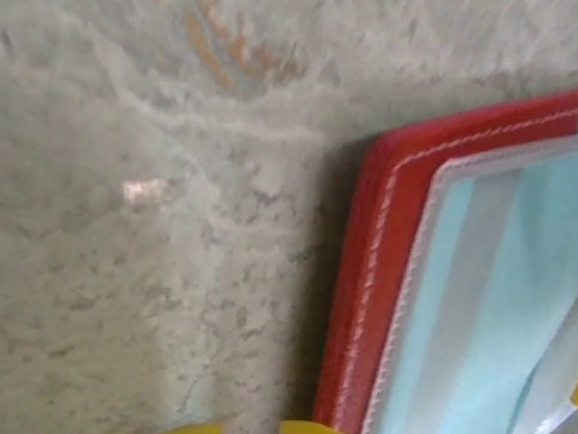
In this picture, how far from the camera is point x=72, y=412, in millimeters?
Point x=72, y=412 sits 77 millimeters from the camera.

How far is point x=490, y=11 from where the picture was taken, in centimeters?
In camera coordinates, point x=490, y=11 has a depth of 10.0 centimeters.

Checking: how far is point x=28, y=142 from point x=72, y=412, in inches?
The actual distance between point x=28, y=142 and point x=72, y=412 is close to 1.4 inches.

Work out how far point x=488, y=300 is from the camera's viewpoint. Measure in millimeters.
Point x=488, y=300 appears at a camera distance of 133 millimeters.

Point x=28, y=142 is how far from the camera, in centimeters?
From the lens, point x=28, y=142 is about 5.9 centimeters away.

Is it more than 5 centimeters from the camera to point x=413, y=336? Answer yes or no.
Yes

